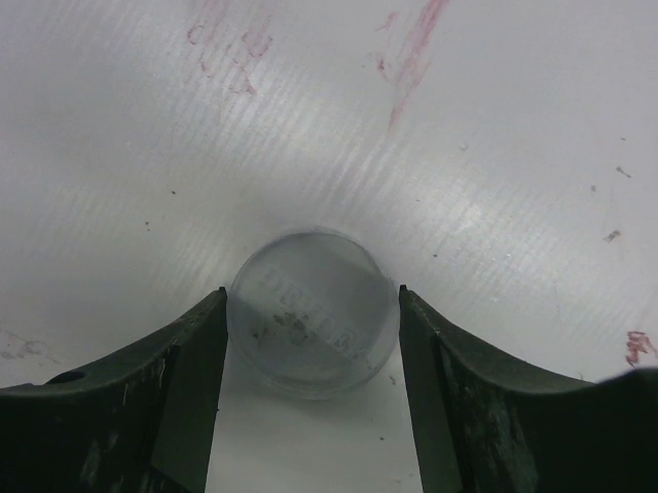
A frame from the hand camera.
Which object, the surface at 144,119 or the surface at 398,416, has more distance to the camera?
surface at 398,416
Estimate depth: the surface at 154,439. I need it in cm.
8
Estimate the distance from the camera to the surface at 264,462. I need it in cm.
16
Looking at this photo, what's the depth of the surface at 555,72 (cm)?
15
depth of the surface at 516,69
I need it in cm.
14
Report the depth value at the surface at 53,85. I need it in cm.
14
